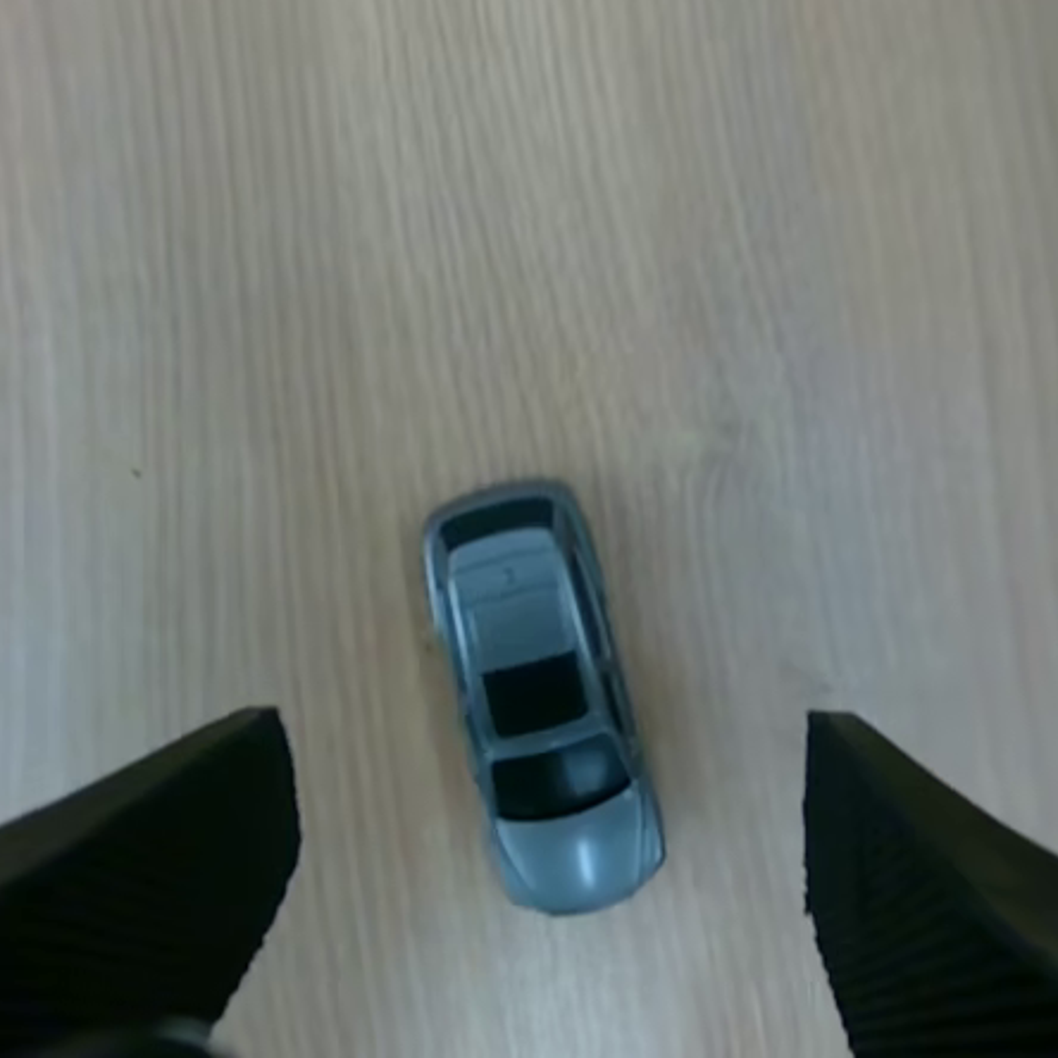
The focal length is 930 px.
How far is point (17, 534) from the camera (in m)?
0.15
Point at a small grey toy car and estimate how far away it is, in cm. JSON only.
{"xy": [534, 696], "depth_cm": 13.4}
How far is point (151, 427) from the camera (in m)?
0.15
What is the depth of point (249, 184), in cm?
15.5
